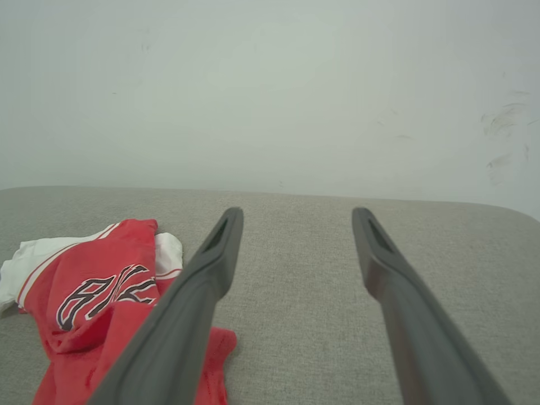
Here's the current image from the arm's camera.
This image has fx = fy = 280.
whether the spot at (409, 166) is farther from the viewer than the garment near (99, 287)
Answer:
Yes
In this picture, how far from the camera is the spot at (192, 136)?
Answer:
65.0 centimeters
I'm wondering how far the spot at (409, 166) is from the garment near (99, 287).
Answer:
58.4 centimeters
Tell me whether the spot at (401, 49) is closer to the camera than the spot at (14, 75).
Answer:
Yes
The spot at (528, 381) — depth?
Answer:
19.3 centimeters
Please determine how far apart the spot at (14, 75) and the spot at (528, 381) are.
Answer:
104.4 centimeters
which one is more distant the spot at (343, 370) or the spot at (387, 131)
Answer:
The spot at (387, 131)
